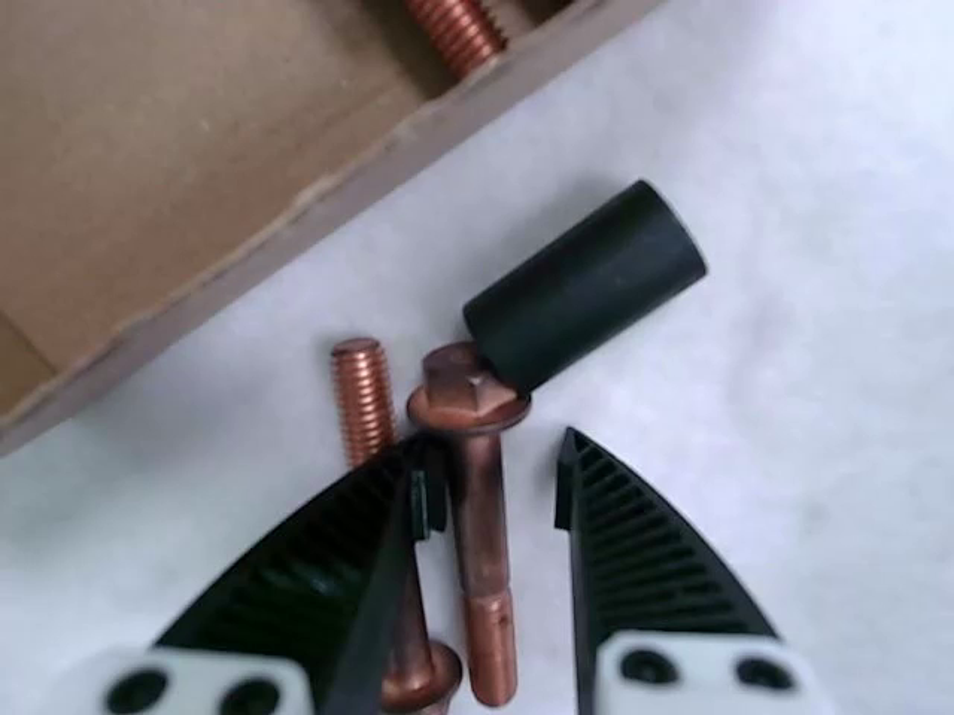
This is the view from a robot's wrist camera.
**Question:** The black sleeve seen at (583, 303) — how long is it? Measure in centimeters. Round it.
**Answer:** Looks like 4 cm.

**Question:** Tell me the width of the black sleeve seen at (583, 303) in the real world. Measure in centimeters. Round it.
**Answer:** I'd say 2 cm.

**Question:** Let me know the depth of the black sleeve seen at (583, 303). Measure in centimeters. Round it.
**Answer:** 10 cm.

